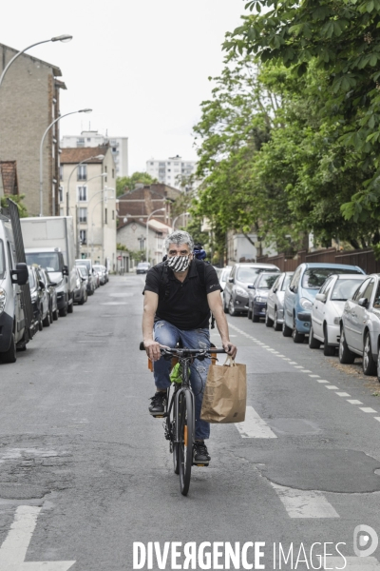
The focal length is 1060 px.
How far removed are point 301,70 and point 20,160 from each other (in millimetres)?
61023

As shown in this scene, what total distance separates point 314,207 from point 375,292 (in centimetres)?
1478

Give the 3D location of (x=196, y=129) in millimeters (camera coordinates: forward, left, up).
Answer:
(52062, -304, 7655)

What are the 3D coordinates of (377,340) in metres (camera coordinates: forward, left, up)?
(14.52, -2.58, -0.75)

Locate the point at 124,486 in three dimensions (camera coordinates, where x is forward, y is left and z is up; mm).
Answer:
(7246, 446, -1378)

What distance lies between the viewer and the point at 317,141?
20.1 meters

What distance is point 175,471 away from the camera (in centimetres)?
769

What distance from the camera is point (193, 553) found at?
5.45m

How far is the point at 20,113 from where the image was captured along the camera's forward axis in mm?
73250

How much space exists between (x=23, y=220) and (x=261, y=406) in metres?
27.8

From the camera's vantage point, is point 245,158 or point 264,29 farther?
point 245,158

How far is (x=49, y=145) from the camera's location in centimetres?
7362

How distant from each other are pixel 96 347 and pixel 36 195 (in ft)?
176

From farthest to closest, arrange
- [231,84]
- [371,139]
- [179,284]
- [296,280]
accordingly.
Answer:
1. [231,84]
2. [296,280]
3. [371,139]
4. [179,284]

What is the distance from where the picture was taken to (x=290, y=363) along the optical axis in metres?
17.9

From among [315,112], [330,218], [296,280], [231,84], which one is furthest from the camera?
[231,84]

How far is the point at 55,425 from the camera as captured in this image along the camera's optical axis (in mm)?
10250

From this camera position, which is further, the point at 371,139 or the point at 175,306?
the point at 371,139

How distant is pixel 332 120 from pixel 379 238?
15706 mm

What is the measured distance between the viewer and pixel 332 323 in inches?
754

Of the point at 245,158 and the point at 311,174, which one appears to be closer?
the point at 311,174

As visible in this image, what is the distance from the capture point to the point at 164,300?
25.4ft

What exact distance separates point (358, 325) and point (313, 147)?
6.09 meters
